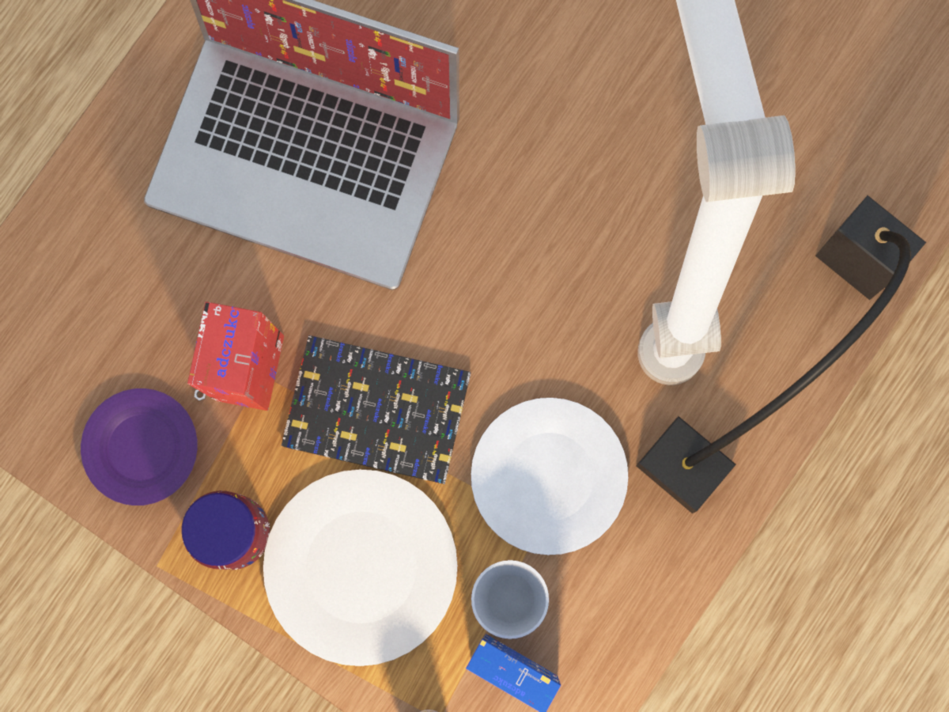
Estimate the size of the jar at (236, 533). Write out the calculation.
True size ~ 10.3 cm
Edges: (182, 520), (267, 541)
Apparent size = sqrt((267 - 182)**2 + (541 - 520)**2) = 88 px
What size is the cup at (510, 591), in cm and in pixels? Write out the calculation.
True size ~ 8.6 cm
Edges: (510, 561), (510, 638)
Apparent size = 638 - 561 = 77 px
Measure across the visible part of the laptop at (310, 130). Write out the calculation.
True size ~ 33.3 cm
Edges: (186, 89), (439, 173)
Apparent size = sqrt((439 - 186)**2 + (173 - 89)**2) = 267 px
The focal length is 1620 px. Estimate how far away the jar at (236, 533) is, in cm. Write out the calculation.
Depth = focal length * true size / apparent size = 1620 * 10.3 / 88 = 189.6 cm
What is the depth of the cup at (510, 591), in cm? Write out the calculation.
Depth = focal length * true size / apparent size = 1620 * 8.6 / 77 = 180.9 cm
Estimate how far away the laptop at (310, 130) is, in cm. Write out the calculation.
Depth = focal length * true size / apparent size = 1620 * 33.3 / 267 = 202.0 cm
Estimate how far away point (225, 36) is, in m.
1.977
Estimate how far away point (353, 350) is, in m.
1.948
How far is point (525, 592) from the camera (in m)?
1.913
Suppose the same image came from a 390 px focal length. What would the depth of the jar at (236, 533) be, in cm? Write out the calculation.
Depth = focal length * true size / apparent size = 390 * 10.3 / 88 = 45.6 cm
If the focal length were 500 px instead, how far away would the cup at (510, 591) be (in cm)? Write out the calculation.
Depth = focal length * true size / apparent size = 500 * 8.6 / 77 = 55.8 cm
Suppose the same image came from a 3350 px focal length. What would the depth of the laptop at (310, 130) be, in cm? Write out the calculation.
Depth = focal length * true size / apparent size = 3350 * 33.3 / 267 = 417.8 cm
